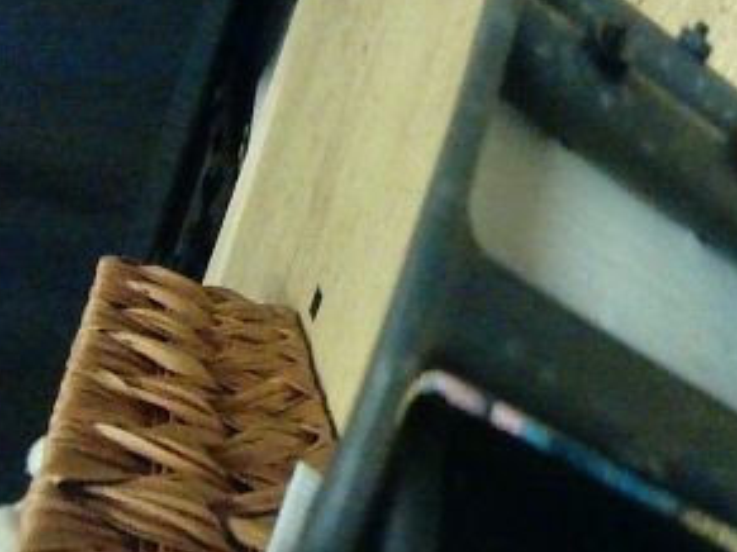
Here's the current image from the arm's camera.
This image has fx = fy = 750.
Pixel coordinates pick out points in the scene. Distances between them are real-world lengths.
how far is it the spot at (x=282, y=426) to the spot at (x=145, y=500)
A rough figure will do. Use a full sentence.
The spot at (x=282, y=426) and the spot at (x=145, y=500) are 6 cm apart.
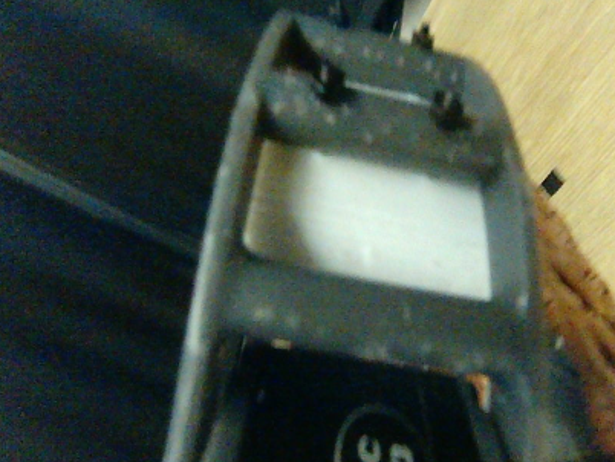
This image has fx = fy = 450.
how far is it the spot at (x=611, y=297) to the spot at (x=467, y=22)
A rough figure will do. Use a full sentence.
The spot at (x=611, y=297) and the spot at (x=467, y=22) are 28 cm apart.
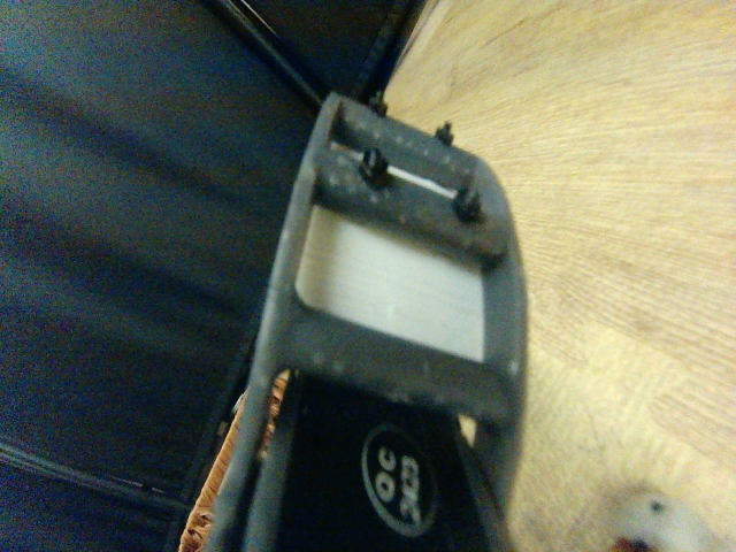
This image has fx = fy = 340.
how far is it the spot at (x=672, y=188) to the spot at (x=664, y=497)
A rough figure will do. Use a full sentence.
The spot at (x=672, y=188) and the spot at (x=664, y=497) are 11 cm apart.
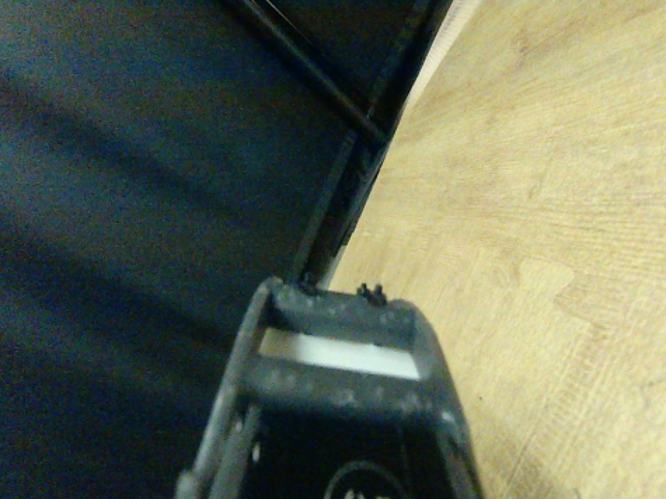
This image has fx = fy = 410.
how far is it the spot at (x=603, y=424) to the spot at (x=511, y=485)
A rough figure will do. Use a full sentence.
The spot at (x=603, y=424) and the spot at (x=511, y=485) are 5 cm apart.
